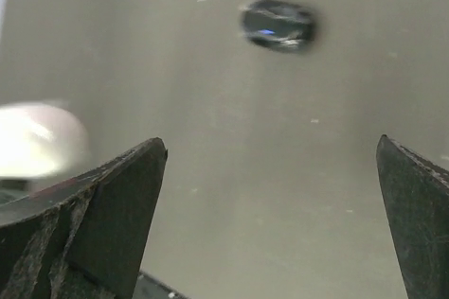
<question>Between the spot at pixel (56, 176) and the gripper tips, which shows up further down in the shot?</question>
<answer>the spot at pixel (56, 176)</answer>
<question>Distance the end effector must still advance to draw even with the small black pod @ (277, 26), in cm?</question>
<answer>14.8 centimeters</answer>
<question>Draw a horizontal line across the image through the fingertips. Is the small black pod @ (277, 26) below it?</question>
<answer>no</answer>
